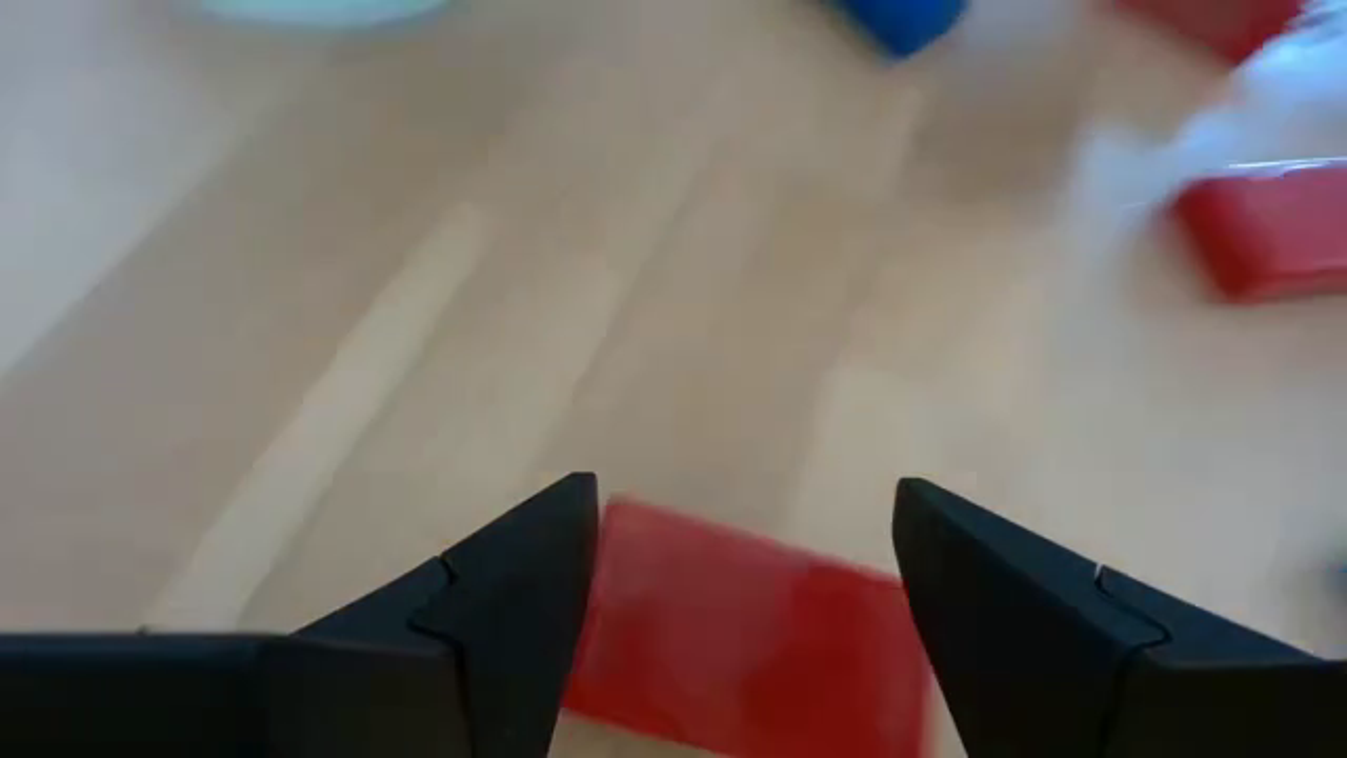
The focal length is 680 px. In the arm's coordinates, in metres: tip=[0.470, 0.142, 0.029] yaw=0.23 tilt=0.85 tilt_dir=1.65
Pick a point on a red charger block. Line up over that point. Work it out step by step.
Red charger block: pixel (1259, 213)
Spot straight below the gripper: (713, 540)
Offset right in the picture ≈ 0.144 m
Offset up in the picture ≈ 0.089 m
Picture right, in the arm's axes = (cos(yaw), sin(yaw)) = (cos(0.23), sin(0.23)) = (0.974, 0.228)
Picture up, in the arm's axes = (-sin(yaw), cos(yaw)) = (-0.228, 0.974)
Move = offset right · picture right + offset up · picture up = 0.144 · (0.974, 0.228) + 0.089 · (-0.228, 0.974) = (0.120, 0.120) m
New position = tip + move = (0.470, 0.142) + (0.120, 0.120) = (0.590, 0.262) m
Distance to move = √(0.120² + 0.120²) = 0.170 m
Lined up before moving (within 0.02 m)? 0.170 ≥ 0.02, so no
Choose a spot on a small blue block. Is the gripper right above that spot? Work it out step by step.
Small blue block: pixel (906, 30)
Spot straight below the gripper: (713, 540)
Offset right in the picture ≈ 0.054 m
Offset up in the picture ≈ 0.142 m
Picture right, in the arm's axes = (cos(yaw), sin(yaw)) = (cos(0.23), sin(0.23)) = (0.974, 0.228)
Picture up, in the arm's axes = (-sin(yaw), cos(yaw)) = (-0.228, 0.974)
Move = offset right · picture right + offset up · picture up = 0.054 · (0.974, 0.228) + 0.142 · (-0.228, 0.974) = (0.020, 0.151) m
New position = tip + move = (0.470, 0.142) + (0.020, 0.151) = (0.490, 0.293) m
Distance to move = √(0.020² + 0.151²) = 0.152 m
Lined up (within 0.02 m)? 0.152 ≥ 0.02, so no
